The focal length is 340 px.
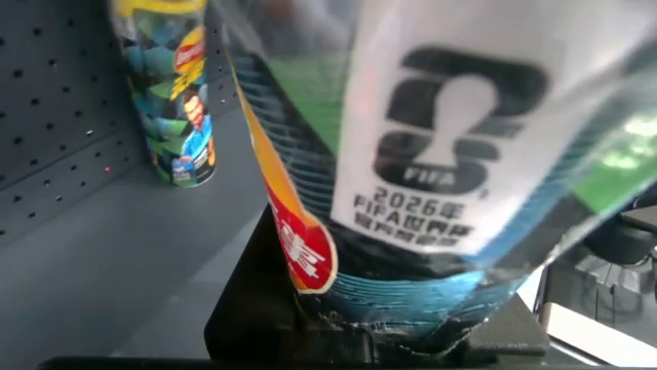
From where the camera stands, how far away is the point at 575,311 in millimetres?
444

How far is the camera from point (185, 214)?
351mm

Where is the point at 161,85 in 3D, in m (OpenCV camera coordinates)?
(-0.130, -0.079, 0.265)

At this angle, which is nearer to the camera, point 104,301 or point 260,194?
point 104,301

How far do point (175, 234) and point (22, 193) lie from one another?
0.401 feet

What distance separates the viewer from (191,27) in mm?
241

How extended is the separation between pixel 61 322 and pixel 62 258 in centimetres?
5.9

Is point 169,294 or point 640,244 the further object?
point 640,244

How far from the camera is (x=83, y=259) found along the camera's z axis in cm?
30.0

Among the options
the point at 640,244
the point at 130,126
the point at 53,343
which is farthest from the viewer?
the point at 640,244

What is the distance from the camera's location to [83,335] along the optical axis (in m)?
0.26

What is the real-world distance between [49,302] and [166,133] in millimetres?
166

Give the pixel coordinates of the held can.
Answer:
[431, 154]

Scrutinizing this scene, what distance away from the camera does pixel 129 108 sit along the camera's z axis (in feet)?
1.07

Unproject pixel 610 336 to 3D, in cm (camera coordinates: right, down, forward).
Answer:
(35.6, 19.0, 42.8)

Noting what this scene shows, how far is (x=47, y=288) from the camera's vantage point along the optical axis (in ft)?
0.92

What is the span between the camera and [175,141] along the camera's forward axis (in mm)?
309

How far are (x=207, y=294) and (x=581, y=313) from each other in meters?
0.47
